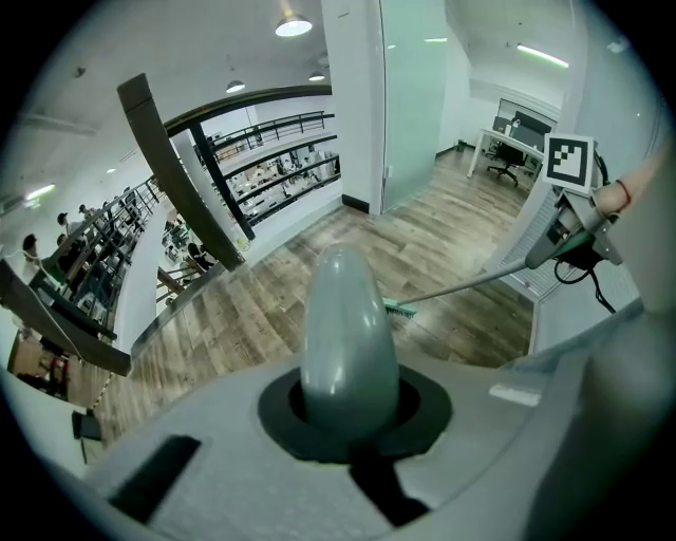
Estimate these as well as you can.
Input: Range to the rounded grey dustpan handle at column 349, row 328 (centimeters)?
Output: 7.2 centimeters
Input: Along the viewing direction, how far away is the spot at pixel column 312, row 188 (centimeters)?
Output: 124.6 centimeters
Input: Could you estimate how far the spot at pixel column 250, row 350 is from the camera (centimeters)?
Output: 69.0 centimeters
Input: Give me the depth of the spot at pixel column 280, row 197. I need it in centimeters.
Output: 111.6 centimeters
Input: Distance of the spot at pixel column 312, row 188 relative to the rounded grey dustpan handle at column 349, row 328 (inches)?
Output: 55.0 inches
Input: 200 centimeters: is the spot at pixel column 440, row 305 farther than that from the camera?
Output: no
